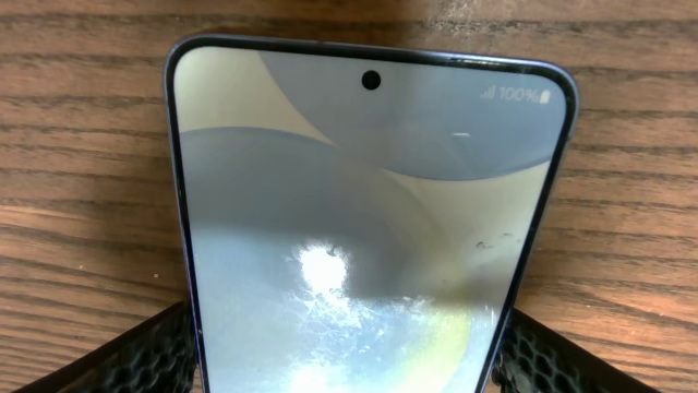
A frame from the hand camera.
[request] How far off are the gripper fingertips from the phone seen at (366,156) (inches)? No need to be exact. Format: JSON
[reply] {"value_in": 2}
